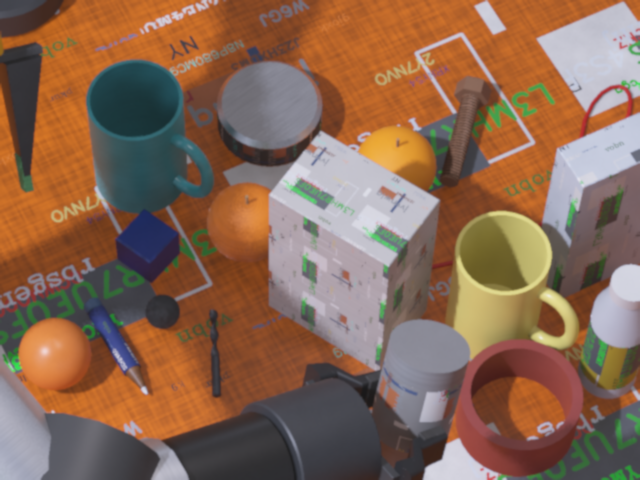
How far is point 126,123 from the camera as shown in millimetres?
1841

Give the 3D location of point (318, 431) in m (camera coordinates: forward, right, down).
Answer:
(1.388, -0.001, 0.116)

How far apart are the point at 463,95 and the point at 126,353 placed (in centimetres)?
35.6

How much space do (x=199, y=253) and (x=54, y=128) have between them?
0.168 metres

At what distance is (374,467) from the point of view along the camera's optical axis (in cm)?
141.0

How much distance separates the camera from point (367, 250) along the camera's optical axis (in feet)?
5.320

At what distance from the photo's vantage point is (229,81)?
1851 mm

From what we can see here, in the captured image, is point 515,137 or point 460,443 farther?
point 515,137

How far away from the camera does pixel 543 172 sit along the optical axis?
73.03 inches

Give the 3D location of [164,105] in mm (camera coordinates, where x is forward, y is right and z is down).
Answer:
(1811, -123, -106)

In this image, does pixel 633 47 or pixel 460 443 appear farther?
pixel 633 47

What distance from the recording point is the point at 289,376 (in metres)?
1.759

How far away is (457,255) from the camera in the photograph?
1688 mm

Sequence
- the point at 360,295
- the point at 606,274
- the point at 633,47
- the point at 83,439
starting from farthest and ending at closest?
the point at 633,47 → the point at 606,274 → the point at 360,295 → the point at 83,439

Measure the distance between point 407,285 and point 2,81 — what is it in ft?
1.113

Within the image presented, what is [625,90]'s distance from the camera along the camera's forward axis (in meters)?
1.893

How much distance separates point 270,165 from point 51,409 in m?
0.271
